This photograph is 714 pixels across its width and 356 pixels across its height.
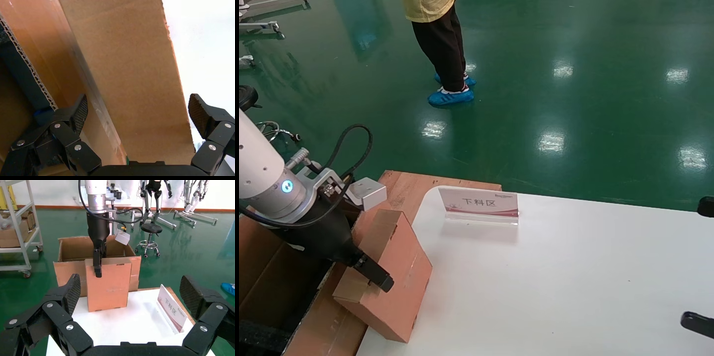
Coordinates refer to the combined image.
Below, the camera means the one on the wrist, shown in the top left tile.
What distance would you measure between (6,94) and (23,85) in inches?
1.93

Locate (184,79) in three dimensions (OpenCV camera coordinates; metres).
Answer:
(0.159, -0.019, 0.364)

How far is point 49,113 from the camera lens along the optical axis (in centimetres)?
47.1

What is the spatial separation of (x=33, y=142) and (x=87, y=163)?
0.038m

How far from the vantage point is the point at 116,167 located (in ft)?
0.240

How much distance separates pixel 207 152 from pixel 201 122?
52 millimetres

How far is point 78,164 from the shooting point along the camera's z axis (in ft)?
0.254

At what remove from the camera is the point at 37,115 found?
468 mm

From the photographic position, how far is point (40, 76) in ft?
0.548

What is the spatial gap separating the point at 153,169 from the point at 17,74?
18.83 inches

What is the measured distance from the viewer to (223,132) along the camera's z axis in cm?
9.5

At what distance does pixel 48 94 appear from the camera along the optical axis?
0.567 feet

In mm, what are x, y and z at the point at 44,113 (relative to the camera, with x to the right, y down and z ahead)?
(-212, 74, 470)

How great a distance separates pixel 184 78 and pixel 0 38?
391 millimetres

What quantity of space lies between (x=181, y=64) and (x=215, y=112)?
25.2 centimetres

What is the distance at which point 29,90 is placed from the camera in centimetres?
45.9

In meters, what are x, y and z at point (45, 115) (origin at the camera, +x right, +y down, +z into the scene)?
(-0.209, 0.081, 0.469)

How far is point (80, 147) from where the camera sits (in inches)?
3.45
